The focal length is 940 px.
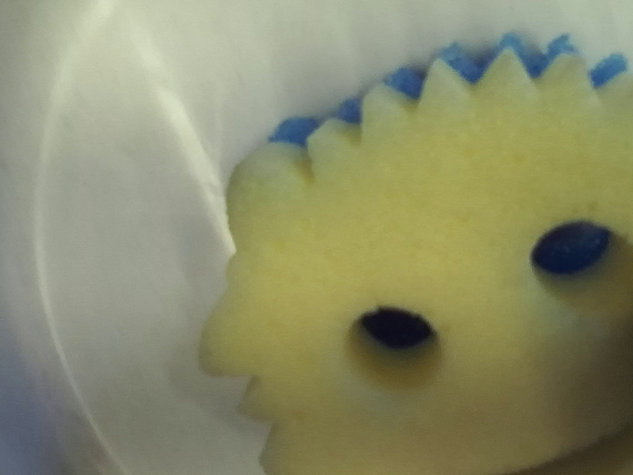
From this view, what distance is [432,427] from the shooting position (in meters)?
0.168

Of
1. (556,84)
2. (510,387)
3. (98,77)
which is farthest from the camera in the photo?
(98,77)

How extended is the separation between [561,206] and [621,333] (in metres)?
0.026

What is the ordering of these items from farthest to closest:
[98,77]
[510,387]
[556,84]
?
[98,77] > [510,387] > [556,84]

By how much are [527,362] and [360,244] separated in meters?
0.036

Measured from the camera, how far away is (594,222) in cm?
14.9

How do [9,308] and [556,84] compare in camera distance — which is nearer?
[556,84]

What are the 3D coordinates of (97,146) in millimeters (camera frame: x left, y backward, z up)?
(44, -195, 18)

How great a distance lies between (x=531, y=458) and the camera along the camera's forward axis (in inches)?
6.58

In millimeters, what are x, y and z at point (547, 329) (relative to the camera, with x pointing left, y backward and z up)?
(-39, -157, -16)

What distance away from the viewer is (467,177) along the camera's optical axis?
14.9 cm

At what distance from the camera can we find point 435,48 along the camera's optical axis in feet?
0.611

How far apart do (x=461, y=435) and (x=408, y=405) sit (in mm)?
11

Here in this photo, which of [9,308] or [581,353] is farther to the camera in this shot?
[9,308]

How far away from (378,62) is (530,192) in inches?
2.07

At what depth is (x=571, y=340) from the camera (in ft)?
0.517

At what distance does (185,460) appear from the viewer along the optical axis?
219mm

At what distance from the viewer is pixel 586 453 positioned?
0.168 m

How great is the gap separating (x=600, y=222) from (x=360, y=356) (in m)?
0.049

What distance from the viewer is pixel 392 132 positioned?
5.81 inches

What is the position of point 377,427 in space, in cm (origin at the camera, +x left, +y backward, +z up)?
(-1.1, -16.9, -3.5)

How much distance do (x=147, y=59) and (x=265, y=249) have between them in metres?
0.054
